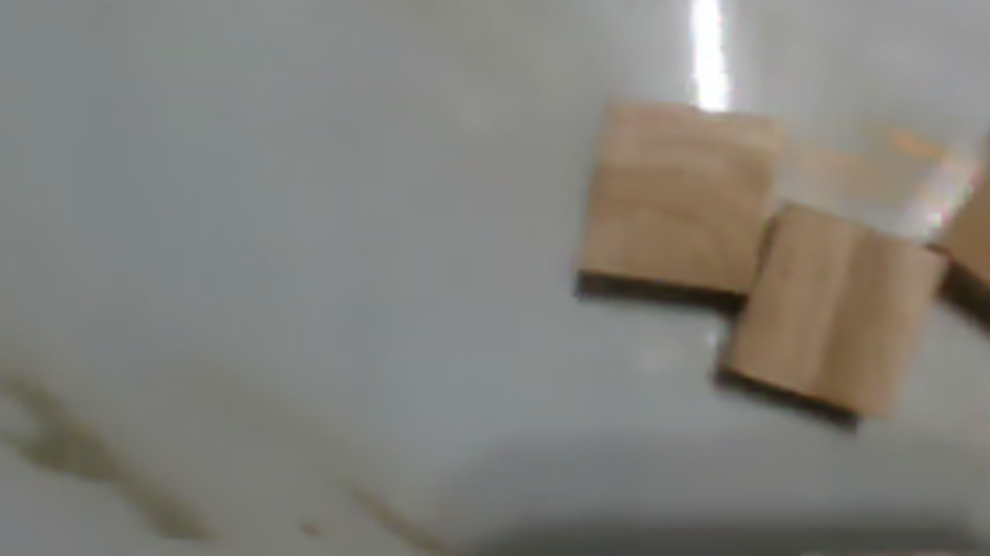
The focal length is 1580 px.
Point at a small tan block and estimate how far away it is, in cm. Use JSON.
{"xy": [823, 344], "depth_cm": 26.3}
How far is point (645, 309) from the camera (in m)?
0.291
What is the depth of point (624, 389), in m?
0.292
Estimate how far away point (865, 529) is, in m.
0.294
